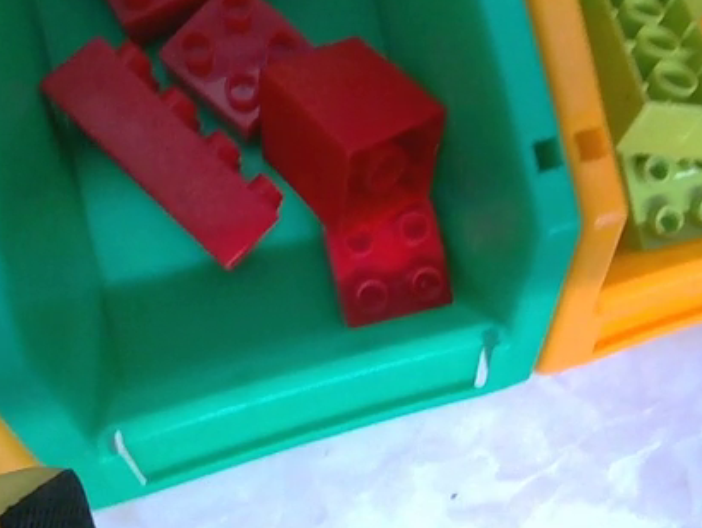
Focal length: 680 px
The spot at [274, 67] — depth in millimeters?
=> The spot at [274, 67] is at a depth of 177 mm.
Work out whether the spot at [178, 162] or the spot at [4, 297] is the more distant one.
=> For the spot at [178, 162] versus the spot at [4, 297], the deeper object is the spot at [178, 162].
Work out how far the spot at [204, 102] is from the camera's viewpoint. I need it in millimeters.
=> Measured from the camera, the spot at [204, 102] is 193 mm away.
